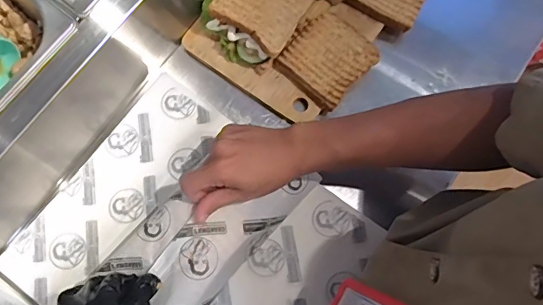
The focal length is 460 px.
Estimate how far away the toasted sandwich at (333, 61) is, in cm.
56.5
